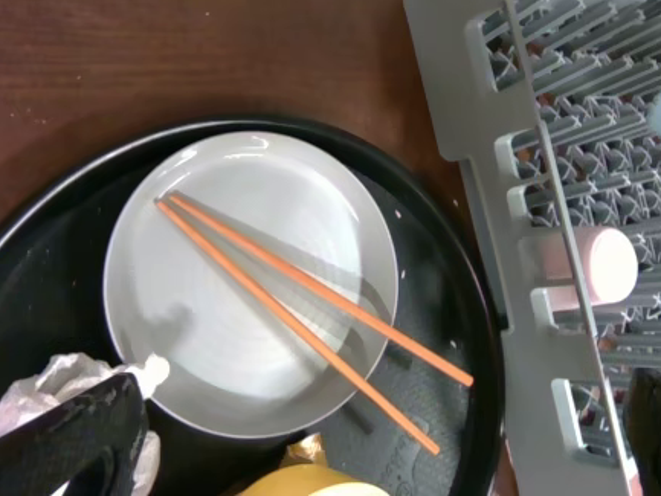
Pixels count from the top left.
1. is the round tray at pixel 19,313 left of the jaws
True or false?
True
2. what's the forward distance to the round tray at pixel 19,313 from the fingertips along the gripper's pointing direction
133 millimeters
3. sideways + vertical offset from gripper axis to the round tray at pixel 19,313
Left 188 millimeters and down 80 millimeters
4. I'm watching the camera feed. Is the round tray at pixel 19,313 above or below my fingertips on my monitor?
Above
